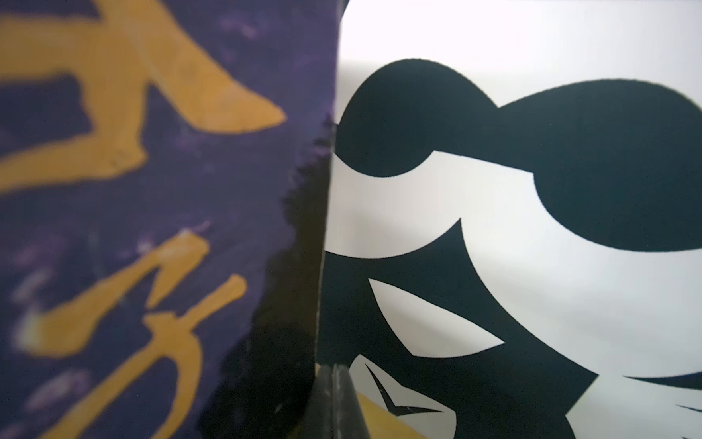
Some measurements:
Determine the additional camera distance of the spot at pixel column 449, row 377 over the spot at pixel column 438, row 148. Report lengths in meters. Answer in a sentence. Along the depth axis, the spot at pixel column 449, row 377 lies beyond the spot at pixel column 438, row 148 by 0.061 metres.
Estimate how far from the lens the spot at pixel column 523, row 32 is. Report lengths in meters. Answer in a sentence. The camera depth at the spot at pixel column 523, row 32 is 0.151 metres.
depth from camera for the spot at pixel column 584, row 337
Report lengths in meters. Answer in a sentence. The estimated depth of the spot at pixel column 584, row 337 from the camera is 0.189 metres.
